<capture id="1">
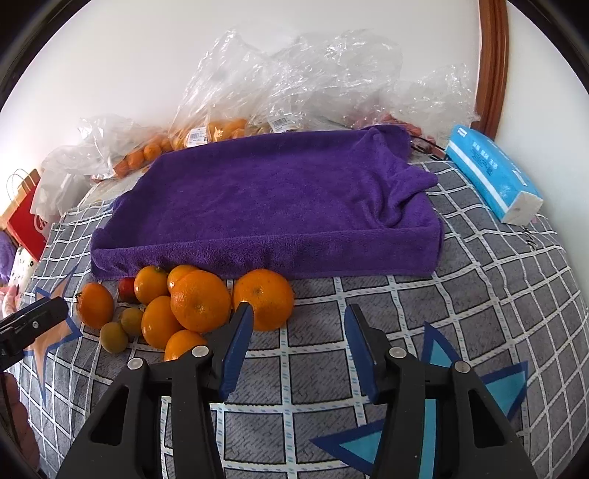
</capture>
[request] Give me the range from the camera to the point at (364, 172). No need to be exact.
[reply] 0.25 m
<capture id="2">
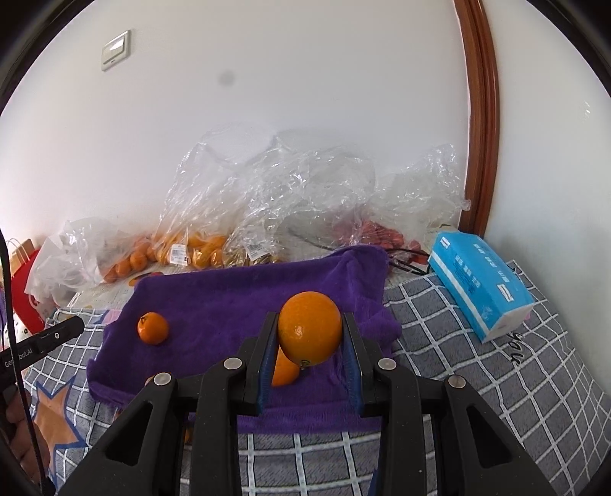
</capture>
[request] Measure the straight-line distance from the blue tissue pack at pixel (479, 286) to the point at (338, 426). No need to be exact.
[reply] 0.21 m
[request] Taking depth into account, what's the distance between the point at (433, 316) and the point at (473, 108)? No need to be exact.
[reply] 0.46 m
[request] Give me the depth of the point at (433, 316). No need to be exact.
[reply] 0.25 m
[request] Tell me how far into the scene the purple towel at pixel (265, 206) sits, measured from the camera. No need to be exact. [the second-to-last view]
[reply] 0.23 m
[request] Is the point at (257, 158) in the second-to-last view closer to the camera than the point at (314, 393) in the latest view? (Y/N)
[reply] N
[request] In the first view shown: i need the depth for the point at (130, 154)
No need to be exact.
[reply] 0.34 m
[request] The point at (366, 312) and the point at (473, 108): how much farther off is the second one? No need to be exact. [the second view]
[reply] 0.11 m
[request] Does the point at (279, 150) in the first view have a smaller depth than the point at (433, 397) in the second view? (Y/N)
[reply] N
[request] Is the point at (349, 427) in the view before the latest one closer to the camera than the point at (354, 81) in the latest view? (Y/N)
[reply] Y
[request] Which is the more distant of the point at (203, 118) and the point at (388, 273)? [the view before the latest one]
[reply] The point at (203, 118)
